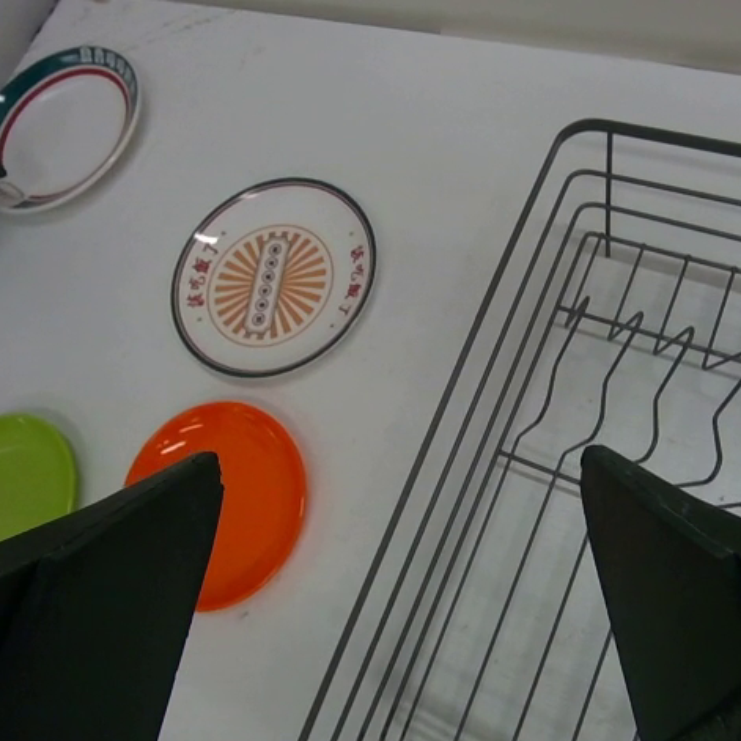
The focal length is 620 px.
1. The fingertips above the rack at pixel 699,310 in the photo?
no
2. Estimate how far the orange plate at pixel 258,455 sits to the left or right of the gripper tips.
11.4 cm to the left
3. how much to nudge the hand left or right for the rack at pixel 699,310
19.7 cm to the right
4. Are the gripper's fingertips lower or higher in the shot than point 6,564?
higher
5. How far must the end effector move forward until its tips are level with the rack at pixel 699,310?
22.8 cm
